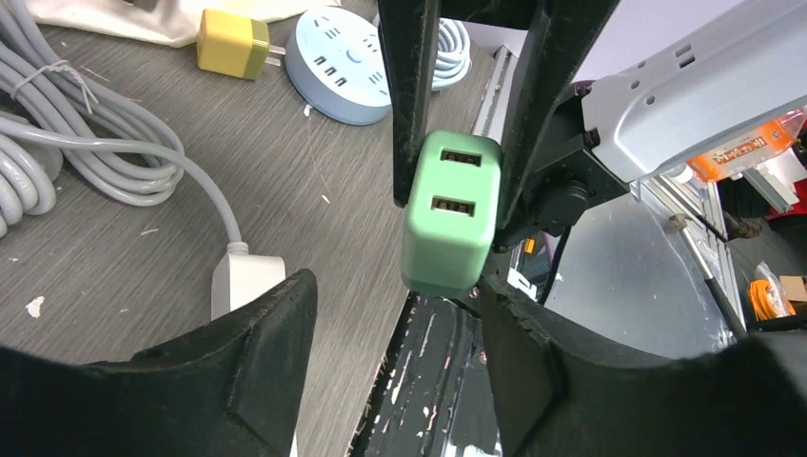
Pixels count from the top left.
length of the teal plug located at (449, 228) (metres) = 0.051
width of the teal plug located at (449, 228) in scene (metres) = 0.025
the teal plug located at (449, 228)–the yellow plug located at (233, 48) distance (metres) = 0.261
